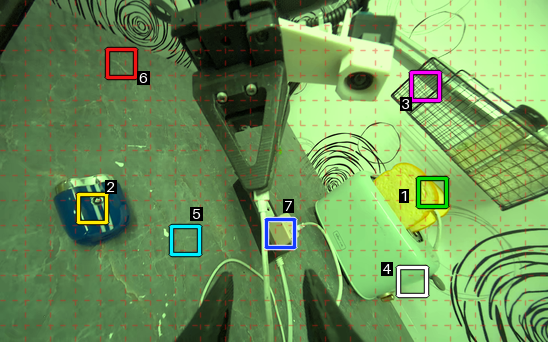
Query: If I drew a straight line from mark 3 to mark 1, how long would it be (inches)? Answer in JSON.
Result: {"result_in": 11.6}
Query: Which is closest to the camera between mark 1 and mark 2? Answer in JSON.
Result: {"result": "mark 2"}
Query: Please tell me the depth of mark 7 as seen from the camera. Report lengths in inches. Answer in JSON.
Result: {"result_in": 11.9}
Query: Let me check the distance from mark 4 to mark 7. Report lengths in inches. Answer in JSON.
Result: {"result_in": 10.8}
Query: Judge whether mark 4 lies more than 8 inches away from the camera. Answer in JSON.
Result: {"result": true}
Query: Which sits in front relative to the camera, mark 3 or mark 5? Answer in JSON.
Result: {"result": "mark 5"}
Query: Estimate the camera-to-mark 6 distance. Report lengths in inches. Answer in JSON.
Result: {"result_in": 15.9}
